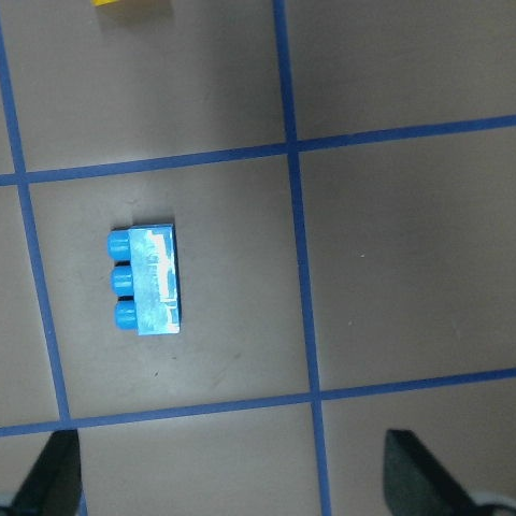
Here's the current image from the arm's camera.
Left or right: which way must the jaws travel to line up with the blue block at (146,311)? left
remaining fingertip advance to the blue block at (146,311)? 26.9 cm
